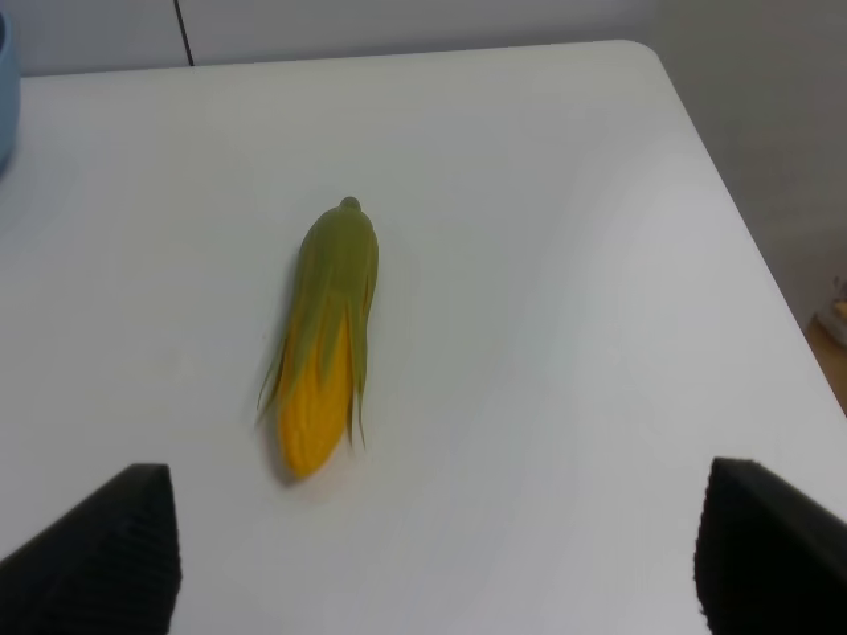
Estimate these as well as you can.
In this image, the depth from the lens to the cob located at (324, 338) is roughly 43 centimeters.
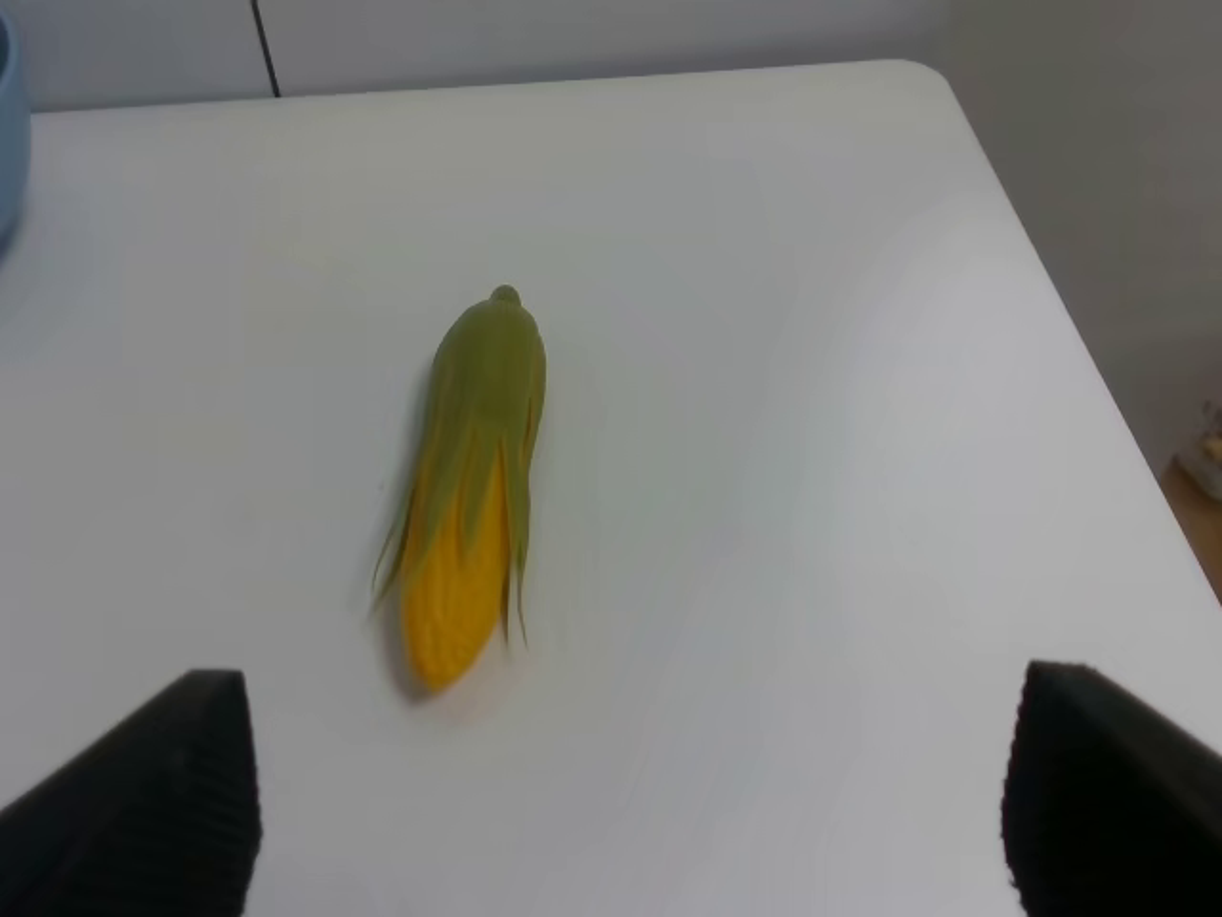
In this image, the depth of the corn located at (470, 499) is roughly 43 centimeters.
